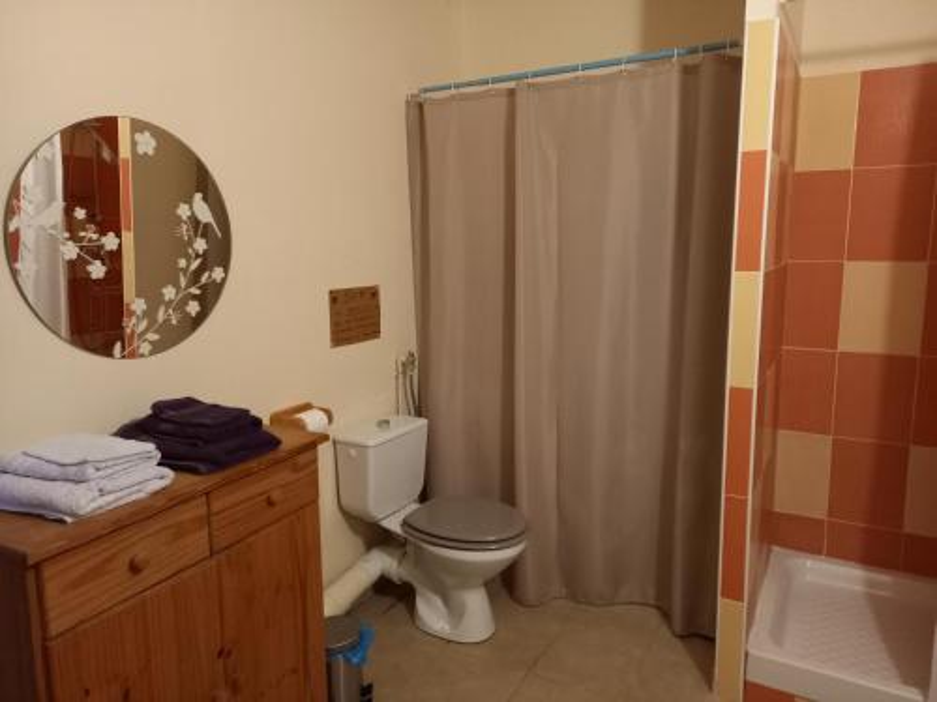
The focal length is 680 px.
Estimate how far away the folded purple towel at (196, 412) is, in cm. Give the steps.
Opposite edges: (151, 405), (258, 420)
Actual size ≈ 25.4 cm
Size in the image = √((258 − 151)² + (420 − 405)²) = 108 px
Depth = focal length × actual size ÷ size in the image = 680 × 25.4 ÷ 108 = 159.9 cm
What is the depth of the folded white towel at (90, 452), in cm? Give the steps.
Opposite edges: (23, 452), (155, 446)
Actual size ≈ 26.3 cm
Size in the image = √((155 − 23)² + (452 − 446)²) = 132 px
Depth = focal length × actual size ÷ size in the image = 680 × 26.3 ÷ 132 = 135.5 cm
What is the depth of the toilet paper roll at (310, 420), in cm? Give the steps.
Opposite edges: (296, 418), (328, 418)
Actual size ≈ 10.1 cm
Size in the image = 328 − 296 = 32 px
Depth = focal length × actual size ÷ size in the image = 680 × 10.1 ÷ 32 = 214.6 cm
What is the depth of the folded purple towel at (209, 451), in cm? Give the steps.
Opposite edges: (116, 435), (280, 443)
Actual size ≈ 36.6 cm
Size in the image = √((280 − 116)² + (443 − 435)²) = 164 px
Depth = focal length × actual size ÷ size in the image = 680 × 36.6 ÷ 164 = 151.8 cm
